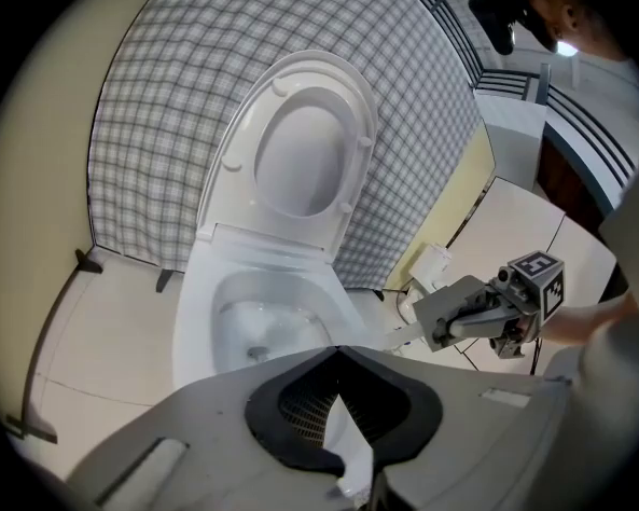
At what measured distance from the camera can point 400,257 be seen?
1.182 m

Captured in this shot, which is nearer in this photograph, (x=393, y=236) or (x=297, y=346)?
(x=297, y=346)

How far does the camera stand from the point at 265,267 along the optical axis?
0.368 metres

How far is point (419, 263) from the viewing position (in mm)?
1160

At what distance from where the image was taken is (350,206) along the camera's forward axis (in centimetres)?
44.7

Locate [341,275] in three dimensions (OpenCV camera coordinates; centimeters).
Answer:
(14.0, 13.0, 104.3)

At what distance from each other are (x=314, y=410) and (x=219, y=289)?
0.267m

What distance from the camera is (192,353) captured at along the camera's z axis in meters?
0.152

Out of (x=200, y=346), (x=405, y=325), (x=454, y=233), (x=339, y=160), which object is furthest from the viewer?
(x=454, y=233)

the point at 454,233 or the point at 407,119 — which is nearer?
the point at 407,119

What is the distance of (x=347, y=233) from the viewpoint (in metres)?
0.864

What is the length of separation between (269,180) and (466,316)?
459 millimetres

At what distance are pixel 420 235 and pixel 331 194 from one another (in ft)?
3.406

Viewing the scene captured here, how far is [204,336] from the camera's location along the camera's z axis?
17.8 cm

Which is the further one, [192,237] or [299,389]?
[192,237]

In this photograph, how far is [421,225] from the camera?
107.7cm

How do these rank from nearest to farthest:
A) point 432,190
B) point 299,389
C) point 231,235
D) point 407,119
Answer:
point 299,389 < point 231,235 < point 407,119 < point 432,190

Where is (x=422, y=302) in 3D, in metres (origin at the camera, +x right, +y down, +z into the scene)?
(0.140, 0.063, 0.191)

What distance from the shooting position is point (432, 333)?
158 mm

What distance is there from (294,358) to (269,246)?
33.9 cm

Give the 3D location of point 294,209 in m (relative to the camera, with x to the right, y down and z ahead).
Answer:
(-0.068, -0.125, 0.435)

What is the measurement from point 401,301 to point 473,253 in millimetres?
967

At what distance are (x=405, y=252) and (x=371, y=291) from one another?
1.453 ft
